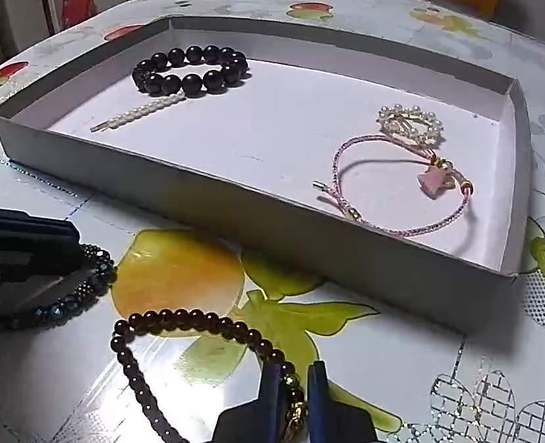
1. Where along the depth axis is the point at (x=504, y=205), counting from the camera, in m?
Around 0.165 metres.
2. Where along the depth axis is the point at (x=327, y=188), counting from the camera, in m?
Around 0.193 metres.
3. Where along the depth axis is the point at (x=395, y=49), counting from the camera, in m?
Around 0.261 metres.
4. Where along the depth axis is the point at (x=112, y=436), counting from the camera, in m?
Around 0.110 metres.
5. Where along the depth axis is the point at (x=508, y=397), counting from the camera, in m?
Around 0.116 metres.
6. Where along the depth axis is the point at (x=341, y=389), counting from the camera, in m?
Around 0.123 metres.
